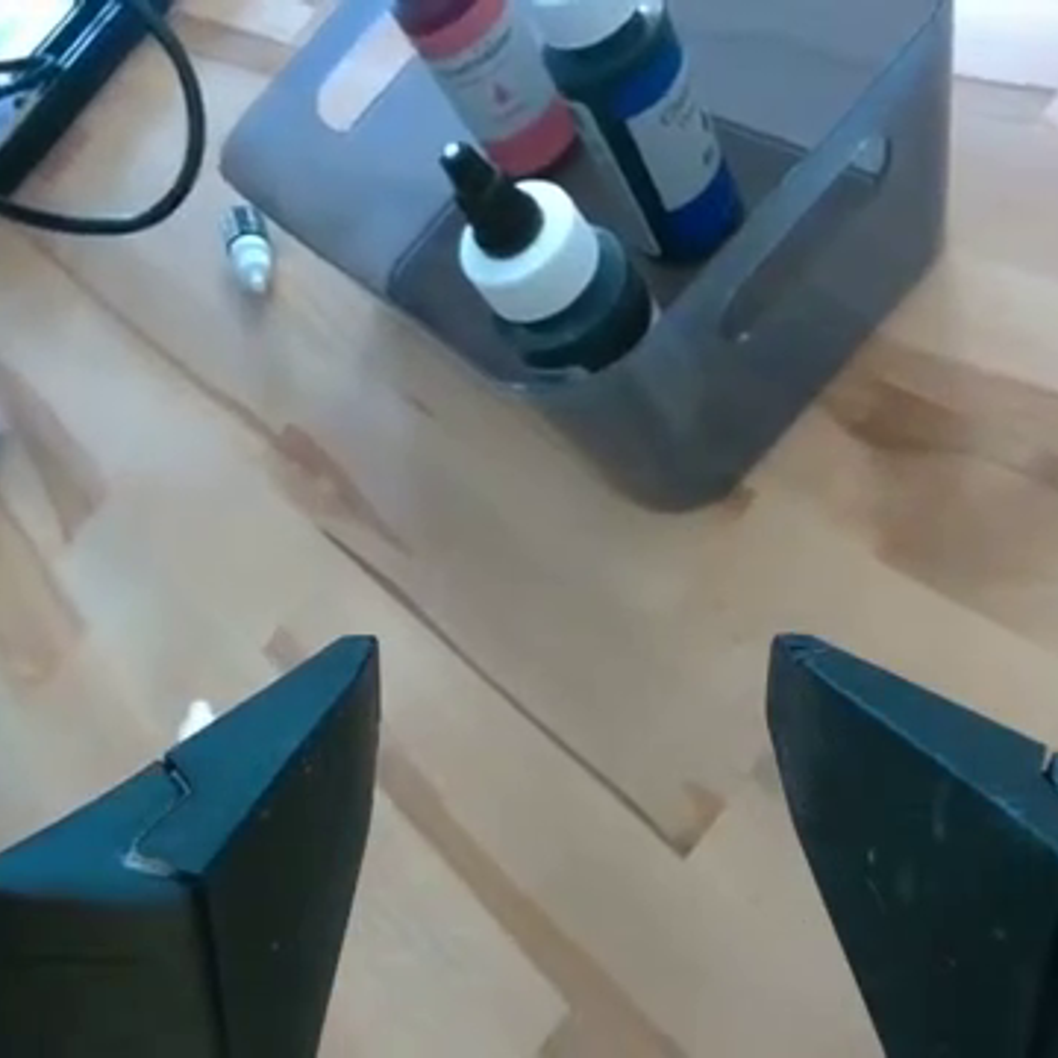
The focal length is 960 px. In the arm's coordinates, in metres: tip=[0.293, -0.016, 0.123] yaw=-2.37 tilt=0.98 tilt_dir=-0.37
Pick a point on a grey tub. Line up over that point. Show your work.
Grey tub: pixel (686, 324)
Going straight down, the gripper lands at: (869, 858)
Gap right in the picture ≈ -0.004 m
Gap up in the picture ≈ 0.098 m
Picture right, in the arm's axes = (cos(yaw), sin(yaw)) = (cos(-2.37), sin(-2.37)) = (-0.717, -0.697)
Picture up, in the arm's axes = (-sin(yaw), cos(yaw)) = (0.697, -0.717)
Move = gap right × picture right + gap up × picture up = -0.004 × (-0.717, -0.697) + 0.098 × (0.697, -0.717) = (0.071, -0.067) m
New position = tip + move = (0.293, -0.016) + (0.071, -0.067) = (0.364, -0.083) m
Distance to move = √(0.071² + (-0.067)²) = 0.098 m
Lined up before moving (within 0.02 m)? 0.098 ≥ 0.02, so no
